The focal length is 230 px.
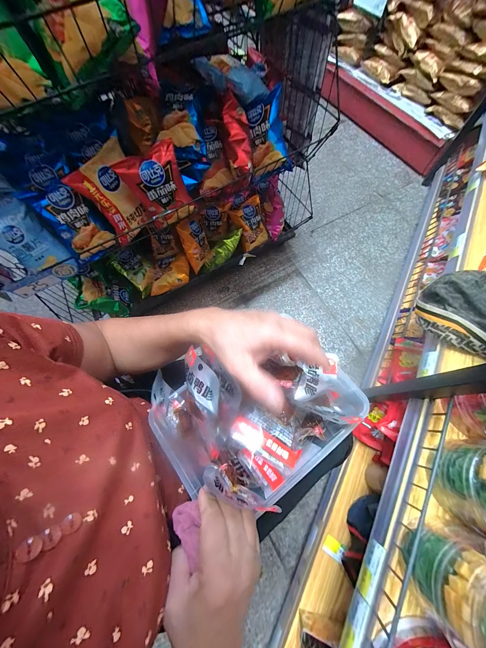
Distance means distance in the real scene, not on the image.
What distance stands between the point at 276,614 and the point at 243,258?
41.72 inches

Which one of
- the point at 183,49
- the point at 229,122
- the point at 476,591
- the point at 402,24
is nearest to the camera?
the point at 476,591

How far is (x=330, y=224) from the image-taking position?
43.66 inches

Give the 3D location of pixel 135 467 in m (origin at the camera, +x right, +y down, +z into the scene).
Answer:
(-0.100, 0.134, 0.215)

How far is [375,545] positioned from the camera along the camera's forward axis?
1.307 feet

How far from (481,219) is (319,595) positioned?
41.77 inches

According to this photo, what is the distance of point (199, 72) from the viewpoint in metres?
0.530

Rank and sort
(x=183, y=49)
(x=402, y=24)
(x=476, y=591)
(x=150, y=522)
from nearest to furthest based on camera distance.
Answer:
(x=150, y=522), (x=476, y=591), (x=183, y=49), (x=402, y=24)

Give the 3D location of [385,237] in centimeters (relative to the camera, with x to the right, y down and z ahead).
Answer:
(66.1, -40.2, 106.9)

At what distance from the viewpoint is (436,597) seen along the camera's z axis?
0.297m

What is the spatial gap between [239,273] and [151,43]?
2.369 ft

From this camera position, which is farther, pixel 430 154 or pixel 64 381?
pixel 430 154

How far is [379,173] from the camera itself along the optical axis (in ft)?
3.955

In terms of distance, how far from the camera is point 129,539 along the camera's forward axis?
0.607ft

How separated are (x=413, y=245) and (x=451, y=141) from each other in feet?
1.621

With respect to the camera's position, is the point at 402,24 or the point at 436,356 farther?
the point at 402,24

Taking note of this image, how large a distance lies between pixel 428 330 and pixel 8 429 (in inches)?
27.17

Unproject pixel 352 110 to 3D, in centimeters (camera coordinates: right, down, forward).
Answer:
(61.7, -120.3, 129.8)

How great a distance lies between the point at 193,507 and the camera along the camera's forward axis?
0.752 ft

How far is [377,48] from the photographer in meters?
1.105

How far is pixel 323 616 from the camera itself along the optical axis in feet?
1.766

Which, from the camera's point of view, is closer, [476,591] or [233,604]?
[233,604]

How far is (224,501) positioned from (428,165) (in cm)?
159.5
